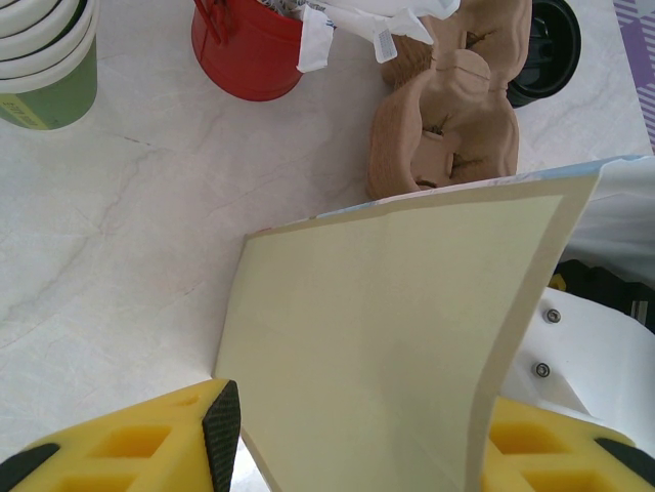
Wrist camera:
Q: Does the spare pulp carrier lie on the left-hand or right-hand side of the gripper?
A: Right
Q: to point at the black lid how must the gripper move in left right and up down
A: 21.7 centimetres right / 7.8 centimetres up
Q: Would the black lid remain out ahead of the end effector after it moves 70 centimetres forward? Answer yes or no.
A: No
